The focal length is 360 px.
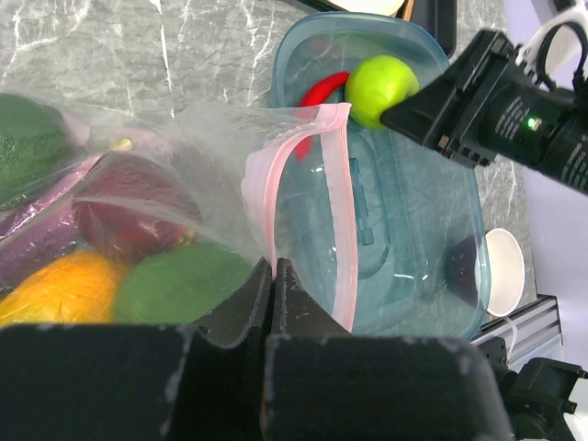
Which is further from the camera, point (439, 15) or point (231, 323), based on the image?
point (439, 15)

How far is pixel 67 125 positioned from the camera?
0.892ft

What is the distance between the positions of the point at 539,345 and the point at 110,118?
74.6cm

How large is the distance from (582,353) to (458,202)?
1.315 ft

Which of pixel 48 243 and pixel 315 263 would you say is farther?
pixel 315 263

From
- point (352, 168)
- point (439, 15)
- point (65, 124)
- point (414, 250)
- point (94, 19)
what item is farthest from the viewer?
point (439, 15)

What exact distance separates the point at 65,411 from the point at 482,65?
333 mm

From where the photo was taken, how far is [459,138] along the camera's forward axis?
0.962ft

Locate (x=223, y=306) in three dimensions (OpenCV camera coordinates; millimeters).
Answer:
(-18, 21, 92)

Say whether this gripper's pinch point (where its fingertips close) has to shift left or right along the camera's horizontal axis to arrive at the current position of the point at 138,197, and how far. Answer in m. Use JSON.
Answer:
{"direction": "left", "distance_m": 0.103}

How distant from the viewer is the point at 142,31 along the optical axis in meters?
0.32

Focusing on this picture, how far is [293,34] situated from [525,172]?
0.56 metres

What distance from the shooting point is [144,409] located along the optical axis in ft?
0.10

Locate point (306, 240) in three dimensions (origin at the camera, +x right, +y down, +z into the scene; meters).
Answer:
(0.015, 0.018, 0.384)

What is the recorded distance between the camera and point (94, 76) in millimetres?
297

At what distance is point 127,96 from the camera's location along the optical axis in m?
0.31

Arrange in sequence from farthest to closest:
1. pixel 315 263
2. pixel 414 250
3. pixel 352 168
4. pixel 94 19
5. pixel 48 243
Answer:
pixel 414 250
pixel 352 168
pixel 315 263
pixel 94 19
pixel 48 243

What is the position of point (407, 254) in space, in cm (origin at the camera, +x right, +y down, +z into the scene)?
(15.1, 4.1, 47.3)

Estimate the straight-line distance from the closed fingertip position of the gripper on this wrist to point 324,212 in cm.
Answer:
25.0

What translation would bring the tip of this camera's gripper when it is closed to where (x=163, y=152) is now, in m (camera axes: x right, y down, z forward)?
(-0.103, -0.077, 0.151)

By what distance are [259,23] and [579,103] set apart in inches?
11.71

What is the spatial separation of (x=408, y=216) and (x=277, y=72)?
0.890ft

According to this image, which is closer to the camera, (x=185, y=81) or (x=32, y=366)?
(x=32, y=366)

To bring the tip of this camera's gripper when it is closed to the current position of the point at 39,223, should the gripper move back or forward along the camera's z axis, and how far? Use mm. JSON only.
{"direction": "forward", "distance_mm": 87}

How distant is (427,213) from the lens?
0.50 m

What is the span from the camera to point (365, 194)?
44.1 cm

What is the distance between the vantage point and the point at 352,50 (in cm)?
44.2
